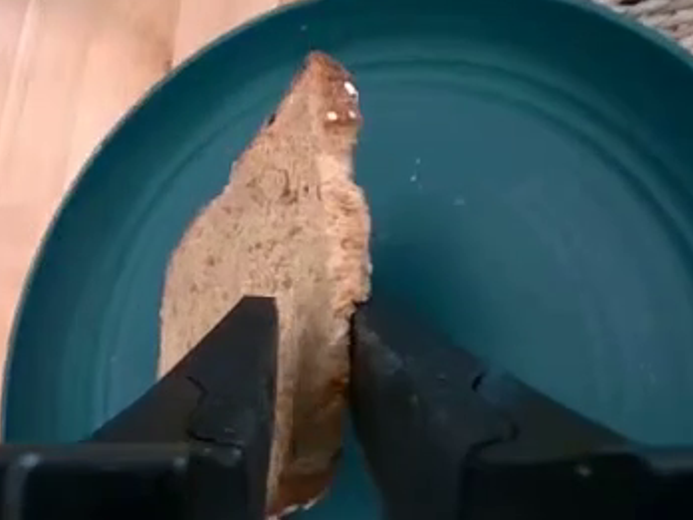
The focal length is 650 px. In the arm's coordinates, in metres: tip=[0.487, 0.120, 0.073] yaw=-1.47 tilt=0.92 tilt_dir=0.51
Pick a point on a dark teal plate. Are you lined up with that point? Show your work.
Dark teal plate: pixel (580, 196)
Where the gripper would land, going straight down: (318, 307)
Gap right in the picture ≈ 0.044 m
Gap up in the picture ≈ 0.037 m
Picture right, in the arm's axes = (cos(yaw), sin(yaw)) = (cos(-1.47), sin(-1.47)) = (0.101, -0.995)
Picture up, in the arm's axes = (-sin(yaw), cos(yaw)) = (0.995, 0.101)
Move = gap right × picture right + gap up × picture up = 0.044 × (0.101, -0.995) + 0.037 × (0.995, 0.101) = (0.041, -0.040) m
Goal = tip + move = (0.487, 0.120) + (0.041, -0.040) = (0.528, 0.080) m
Distance to move = √(0.041² + (-0.040)²) = 0.057 m
Lined up (within 0.02 m)? 0.057 ≥ 0.02, so no
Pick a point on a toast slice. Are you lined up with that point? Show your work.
Toast slice: pixel (271, 234)
Where the gripper would land, going straight down: (318, 307)
Gap right in the picture ≈ -0.007 m
Gap up in the picture ≈ 0.014 m
Picture right, in the arm's axes = (cos(yaw), sin(yaw)) = (cos(-1.47), sin(-1.47)) = (0.101, -0.995)
Picture up, in the arm's axes = (-sin(yaw), cos(yaw)) = (0.995, 0.101)
Move = gap right × picture right + gap up × picture up = -0.007 × (0.101, -0.995) + 0.014 × (0.995, 0.101) = (0.013, 0.008) m
Goal = tip + move = (0.487, 0.120) + (0.013, 0.008) = (0.500, 0.128) m
Distance to move = √(0.013² + 0.008²) = 0.015 m
Lined up (within 0.02 m)? 0.015 < 0.02, so yes
